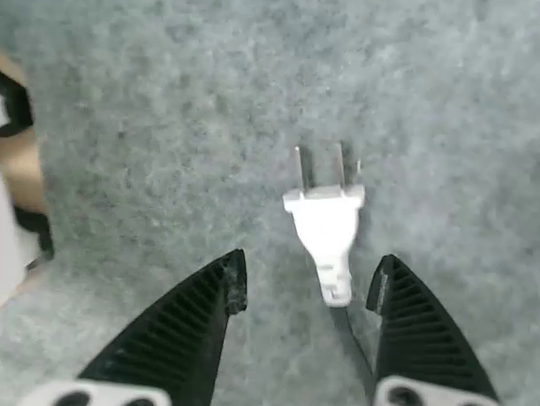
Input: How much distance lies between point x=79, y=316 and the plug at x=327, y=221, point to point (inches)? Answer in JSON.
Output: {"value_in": 4.9}
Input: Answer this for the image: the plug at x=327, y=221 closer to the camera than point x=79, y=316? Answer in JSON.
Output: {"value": true}
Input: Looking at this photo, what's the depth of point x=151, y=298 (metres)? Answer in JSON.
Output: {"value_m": 0.167}
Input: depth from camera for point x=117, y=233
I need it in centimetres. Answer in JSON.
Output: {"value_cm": 15.6}
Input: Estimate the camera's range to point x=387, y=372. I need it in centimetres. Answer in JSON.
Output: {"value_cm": 8.3}
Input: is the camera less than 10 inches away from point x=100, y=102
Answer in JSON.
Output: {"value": true}
